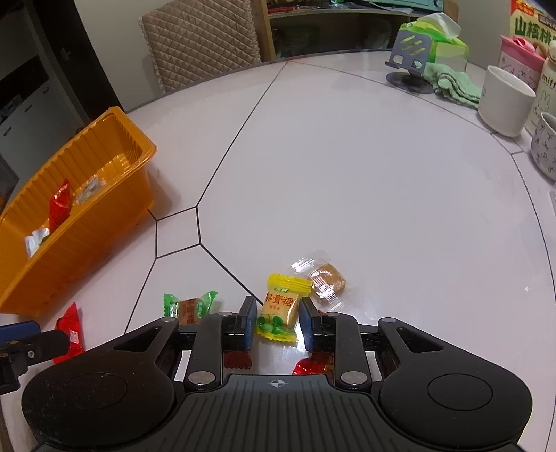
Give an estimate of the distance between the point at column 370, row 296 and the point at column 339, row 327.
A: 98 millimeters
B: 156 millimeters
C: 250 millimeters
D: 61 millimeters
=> A
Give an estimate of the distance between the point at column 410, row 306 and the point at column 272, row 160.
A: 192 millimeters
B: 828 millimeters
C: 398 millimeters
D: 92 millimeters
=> A
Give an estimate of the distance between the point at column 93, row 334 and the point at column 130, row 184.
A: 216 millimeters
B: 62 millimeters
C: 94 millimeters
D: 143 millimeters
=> D
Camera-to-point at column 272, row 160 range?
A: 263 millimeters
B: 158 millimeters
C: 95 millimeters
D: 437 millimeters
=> A
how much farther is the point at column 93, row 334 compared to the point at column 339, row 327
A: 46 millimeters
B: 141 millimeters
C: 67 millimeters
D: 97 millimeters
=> D
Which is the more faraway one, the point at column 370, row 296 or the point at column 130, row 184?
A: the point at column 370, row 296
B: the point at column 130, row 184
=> B
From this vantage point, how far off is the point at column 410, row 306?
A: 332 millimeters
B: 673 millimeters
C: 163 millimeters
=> C
